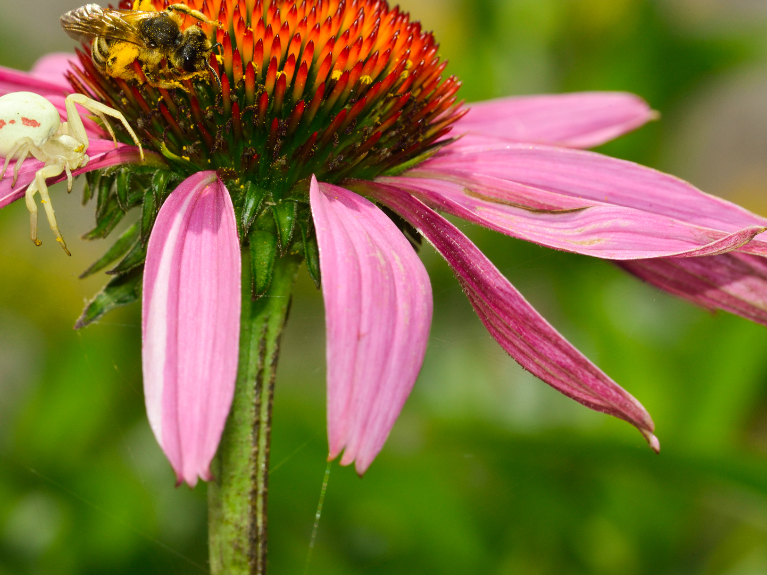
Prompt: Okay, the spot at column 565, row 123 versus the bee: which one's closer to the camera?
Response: The bee

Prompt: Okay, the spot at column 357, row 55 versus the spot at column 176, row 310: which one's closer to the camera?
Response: The spot at column 176, row 310

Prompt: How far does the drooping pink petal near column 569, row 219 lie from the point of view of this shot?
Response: 10.3 centimeters

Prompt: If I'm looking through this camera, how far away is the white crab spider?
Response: 10.2 centimeters

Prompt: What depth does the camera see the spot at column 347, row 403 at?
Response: 8.5 centimeters

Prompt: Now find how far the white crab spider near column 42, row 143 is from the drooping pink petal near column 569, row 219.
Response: 4.4 centimeters

